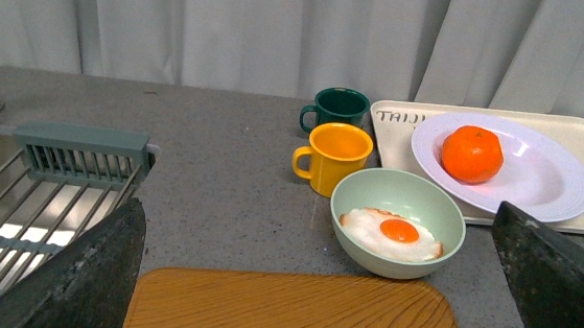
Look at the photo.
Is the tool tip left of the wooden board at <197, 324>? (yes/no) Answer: No
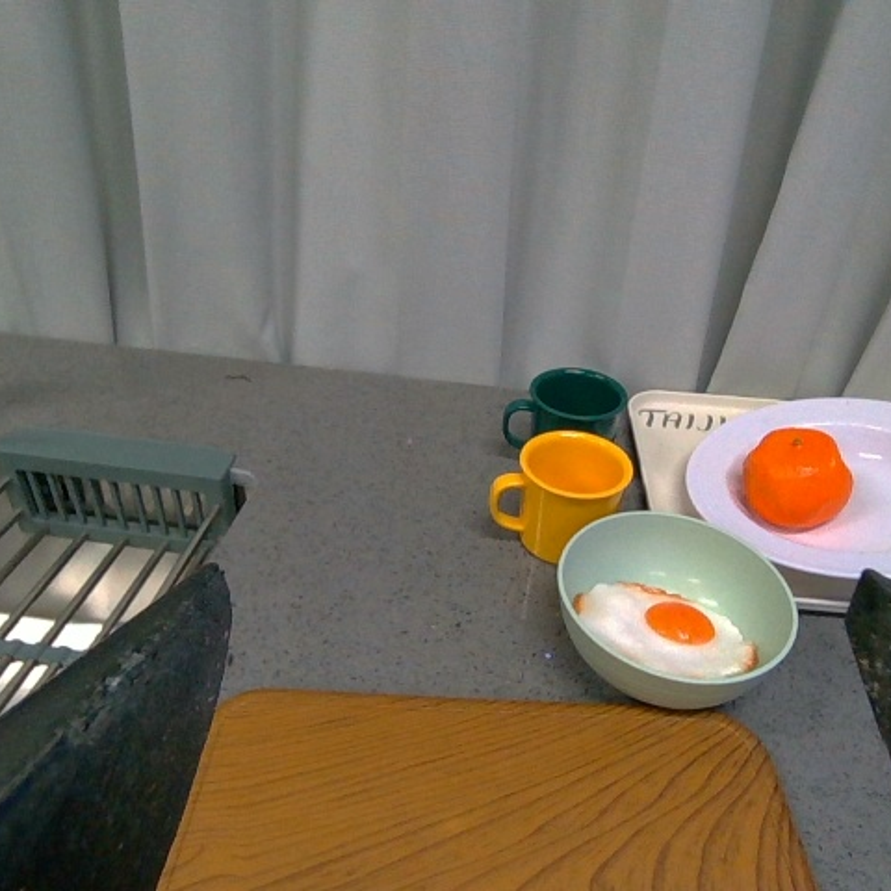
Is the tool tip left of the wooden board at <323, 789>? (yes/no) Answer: No
